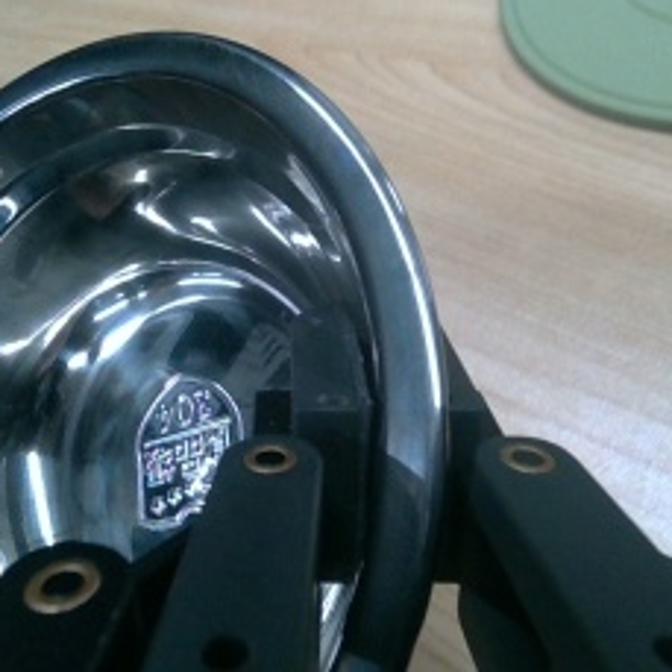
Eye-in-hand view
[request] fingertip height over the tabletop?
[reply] Roughly 7.4 cm
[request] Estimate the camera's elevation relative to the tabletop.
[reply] Roughly 17.0 cm
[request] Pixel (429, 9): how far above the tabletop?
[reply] Roughly 0.0 cm
